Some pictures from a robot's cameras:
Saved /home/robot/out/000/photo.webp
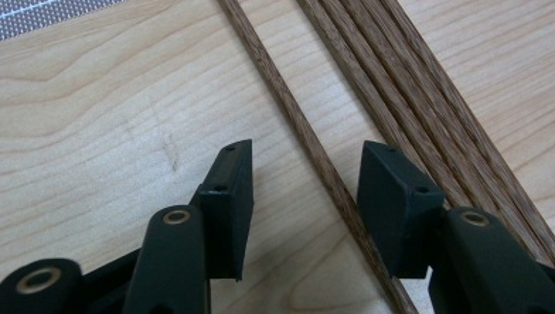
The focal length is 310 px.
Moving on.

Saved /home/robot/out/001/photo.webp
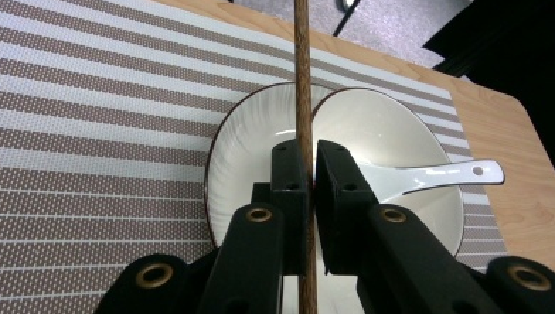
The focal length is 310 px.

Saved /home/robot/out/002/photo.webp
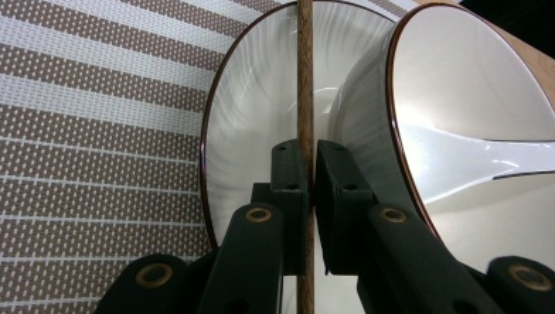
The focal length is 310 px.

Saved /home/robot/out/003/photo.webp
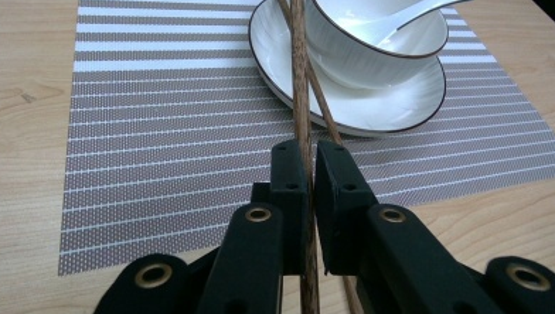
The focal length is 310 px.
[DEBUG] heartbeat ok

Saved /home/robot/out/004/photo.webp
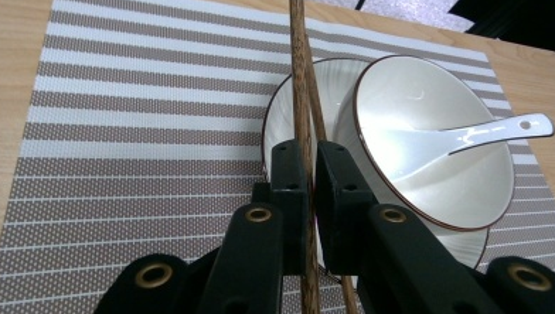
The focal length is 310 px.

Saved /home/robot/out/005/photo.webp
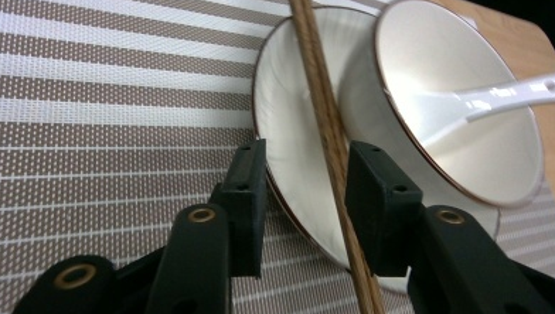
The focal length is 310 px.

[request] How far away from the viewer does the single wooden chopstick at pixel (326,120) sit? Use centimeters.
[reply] around 15.4 centimeters
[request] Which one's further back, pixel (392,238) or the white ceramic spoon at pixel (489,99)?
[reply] the white ceramic spoon at pixel (489,99)
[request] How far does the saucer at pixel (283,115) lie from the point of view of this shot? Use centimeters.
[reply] around 18.0 centimeters
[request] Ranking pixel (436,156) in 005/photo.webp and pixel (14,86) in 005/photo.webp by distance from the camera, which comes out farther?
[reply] pixel (436,156) in 005/photo.webp
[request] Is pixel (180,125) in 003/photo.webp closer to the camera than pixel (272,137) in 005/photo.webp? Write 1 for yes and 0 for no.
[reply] 0
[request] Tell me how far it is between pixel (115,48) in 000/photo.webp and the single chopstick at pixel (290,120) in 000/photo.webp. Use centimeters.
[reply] around 8.1 centimeters
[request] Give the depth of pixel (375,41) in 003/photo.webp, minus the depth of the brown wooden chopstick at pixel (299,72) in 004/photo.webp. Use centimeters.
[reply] 14.1 centimeters
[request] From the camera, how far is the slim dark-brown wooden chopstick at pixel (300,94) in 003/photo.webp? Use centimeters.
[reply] around 11.8 centimeters
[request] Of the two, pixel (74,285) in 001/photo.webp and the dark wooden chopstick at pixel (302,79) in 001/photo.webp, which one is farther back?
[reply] pixel (74,285) in 001/photo.webp
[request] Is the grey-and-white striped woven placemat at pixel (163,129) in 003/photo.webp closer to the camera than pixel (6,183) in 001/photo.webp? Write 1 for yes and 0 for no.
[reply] 0
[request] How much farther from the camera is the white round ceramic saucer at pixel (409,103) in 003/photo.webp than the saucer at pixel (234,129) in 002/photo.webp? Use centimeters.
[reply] 15.1 centimeters
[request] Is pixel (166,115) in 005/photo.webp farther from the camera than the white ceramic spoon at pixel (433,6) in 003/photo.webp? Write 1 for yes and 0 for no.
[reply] 0
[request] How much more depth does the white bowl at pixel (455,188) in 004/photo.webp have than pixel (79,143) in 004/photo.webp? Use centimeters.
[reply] around 3.2 centimeters
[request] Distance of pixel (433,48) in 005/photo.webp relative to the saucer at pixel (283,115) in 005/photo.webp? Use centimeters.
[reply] around 9.8 centimeters
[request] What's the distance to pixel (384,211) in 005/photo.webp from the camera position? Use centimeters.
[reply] around 7.4 centimeters
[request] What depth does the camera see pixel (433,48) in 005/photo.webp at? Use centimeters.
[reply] around 18.2 centimeters
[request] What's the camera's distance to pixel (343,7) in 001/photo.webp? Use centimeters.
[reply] around 153.3 centimeters
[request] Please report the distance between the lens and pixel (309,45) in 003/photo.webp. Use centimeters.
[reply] around 24.6 centimeters
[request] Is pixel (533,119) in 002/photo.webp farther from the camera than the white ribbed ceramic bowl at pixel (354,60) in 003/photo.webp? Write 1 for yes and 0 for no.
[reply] 0
